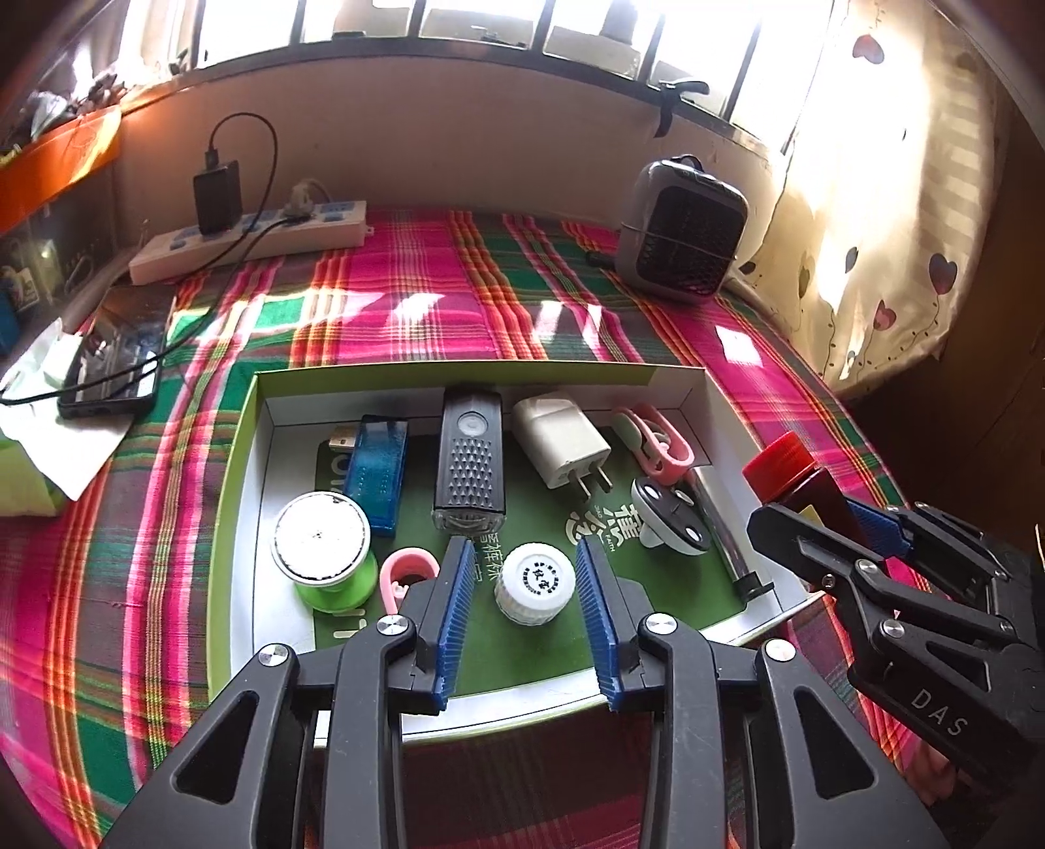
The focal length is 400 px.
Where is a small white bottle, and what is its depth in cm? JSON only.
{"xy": [536, 580], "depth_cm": 13.6}
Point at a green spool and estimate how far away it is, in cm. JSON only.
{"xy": [324, 548], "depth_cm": 11.2}
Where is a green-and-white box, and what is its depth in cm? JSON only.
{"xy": [248, 457], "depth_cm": 13.8}
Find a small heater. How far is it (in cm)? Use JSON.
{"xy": [686, 228], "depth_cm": 30.6}
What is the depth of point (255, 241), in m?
0.25
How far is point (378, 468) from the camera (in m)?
0.16
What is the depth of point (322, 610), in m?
0.12
